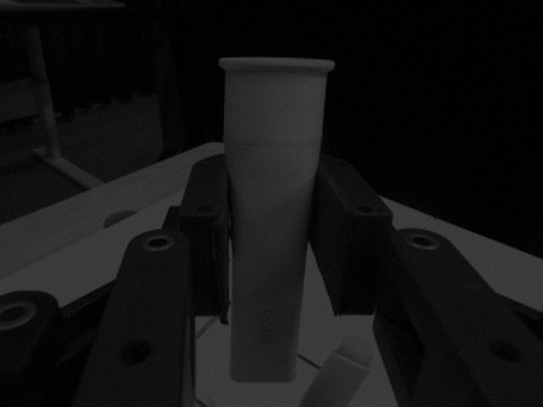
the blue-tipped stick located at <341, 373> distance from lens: 4 inches
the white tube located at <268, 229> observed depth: 4 inches
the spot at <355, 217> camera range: 3 inches
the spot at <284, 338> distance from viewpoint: 5 inches
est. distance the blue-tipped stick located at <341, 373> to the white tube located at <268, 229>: 2 inches
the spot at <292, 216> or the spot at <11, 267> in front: The spot at <292, 216>
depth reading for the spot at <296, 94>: 4 inches
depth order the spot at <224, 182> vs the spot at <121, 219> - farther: The spot at <121, 219>
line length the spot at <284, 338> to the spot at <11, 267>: 12 inches
